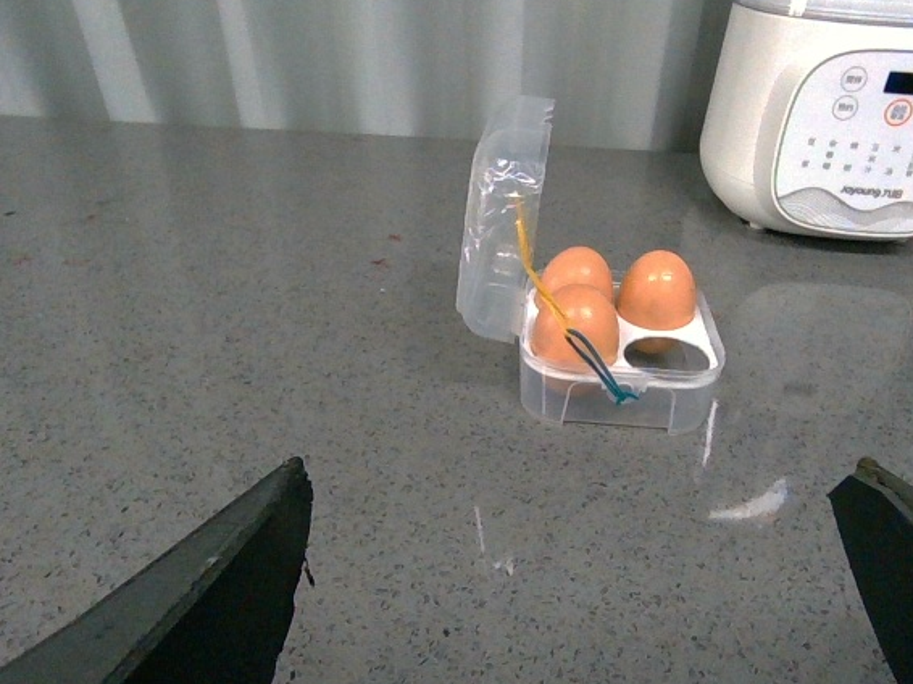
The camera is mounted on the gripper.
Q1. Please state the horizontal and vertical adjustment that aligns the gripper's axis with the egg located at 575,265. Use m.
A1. Right by 0.022 m and down by 0.062 m.

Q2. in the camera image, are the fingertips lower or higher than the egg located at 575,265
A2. Lower.

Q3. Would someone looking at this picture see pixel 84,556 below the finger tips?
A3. Yes.

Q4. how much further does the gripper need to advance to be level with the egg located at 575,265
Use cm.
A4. Roughly 23.4 cm.

